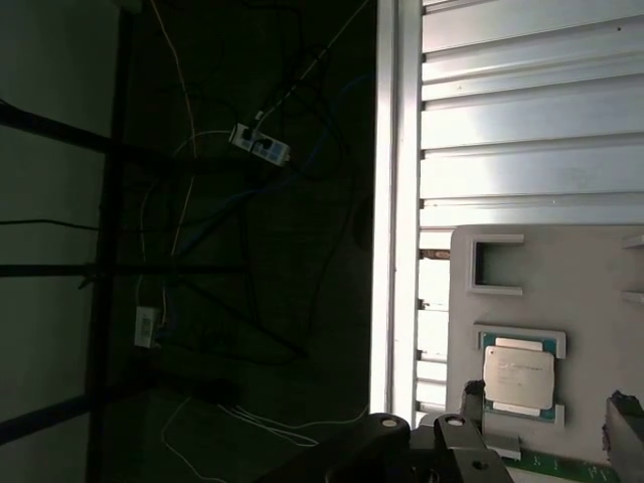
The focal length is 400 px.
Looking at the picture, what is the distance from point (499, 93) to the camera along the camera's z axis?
0.847ft

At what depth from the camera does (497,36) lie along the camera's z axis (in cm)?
26.0

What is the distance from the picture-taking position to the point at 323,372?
3.782 ft

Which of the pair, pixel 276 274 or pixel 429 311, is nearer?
pixel 429 311

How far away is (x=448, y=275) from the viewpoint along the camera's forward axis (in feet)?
0.871

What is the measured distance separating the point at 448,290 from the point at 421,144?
10.1 cm

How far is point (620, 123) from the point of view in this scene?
237 millimetres

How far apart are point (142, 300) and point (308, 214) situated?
27.45 inches

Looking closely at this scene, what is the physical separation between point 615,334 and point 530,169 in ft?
0.355

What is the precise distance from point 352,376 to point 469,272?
36.87 inches

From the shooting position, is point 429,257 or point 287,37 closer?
point 429,257

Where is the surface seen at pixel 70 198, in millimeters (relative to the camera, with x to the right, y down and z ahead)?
(-845, -171, 1340)

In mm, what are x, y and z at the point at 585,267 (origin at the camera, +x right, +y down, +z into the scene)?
(156, 11, 232)

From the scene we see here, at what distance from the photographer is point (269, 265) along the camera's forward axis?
1.226m

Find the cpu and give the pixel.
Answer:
(518, 374)

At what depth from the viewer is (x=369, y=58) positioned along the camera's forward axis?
3.685ft

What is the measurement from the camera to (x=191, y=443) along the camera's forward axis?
1329 mm
